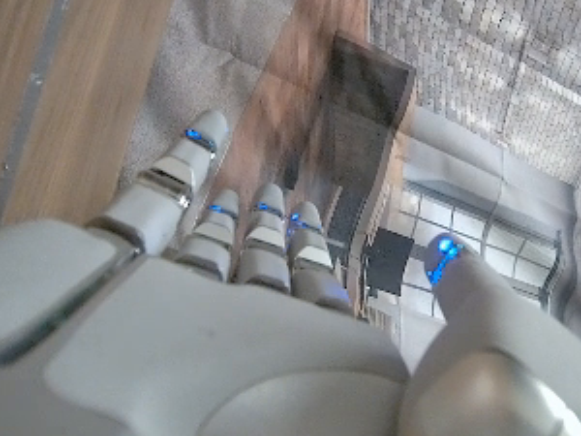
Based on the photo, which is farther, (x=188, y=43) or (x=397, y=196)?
(x=397, y=196)

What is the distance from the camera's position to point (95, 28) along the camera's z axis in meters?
0.29

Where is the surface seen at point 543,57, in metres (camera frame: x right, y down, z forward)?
(0.398, -0.233, 0.609)

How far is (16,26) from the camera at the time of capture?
20.2 cm

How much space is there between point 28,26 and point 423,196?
1.600ft

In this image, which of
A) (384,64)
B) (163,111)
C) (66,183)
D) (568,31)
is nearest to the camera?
(66,183)

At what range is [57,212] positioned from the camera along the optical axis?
330 mm

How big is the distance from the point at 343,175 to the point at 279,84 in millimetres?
135

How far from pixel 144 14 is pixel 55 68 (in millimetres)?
162

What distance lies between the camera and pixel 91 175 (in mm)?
386

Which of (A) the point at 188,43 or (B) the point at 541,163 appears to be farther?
(B) the point at 541,163

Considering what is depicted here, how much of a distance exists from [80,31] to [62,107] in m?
0.04

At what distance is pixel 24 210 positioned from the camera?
0.897 feet

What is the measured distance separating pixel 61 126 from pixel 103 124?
9.1 cm

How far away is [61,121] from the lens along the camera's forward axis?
0.28 m

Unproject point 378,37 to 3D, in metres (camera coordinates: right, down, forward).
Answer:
(0.120, -0.224, 0.548)

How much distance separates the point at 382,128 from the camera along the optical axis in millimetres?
565

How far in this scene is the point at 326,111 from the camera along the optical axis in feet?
1.80

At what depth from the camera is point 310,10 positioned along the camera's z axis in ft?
1.75

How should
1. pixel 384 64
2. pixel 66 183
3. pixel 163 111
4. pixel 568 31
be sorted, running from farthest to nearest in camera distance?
pixel 568 31 → pixel 384 64 → pixel 163 111 → pixel 66 183

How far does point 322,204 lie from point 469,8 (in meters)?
0.35

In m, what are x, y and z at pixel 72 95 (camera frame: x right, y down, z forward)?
(-0.136, -0.073, 0.290)

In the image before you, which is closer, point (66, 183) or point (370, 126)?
point (66, 183)
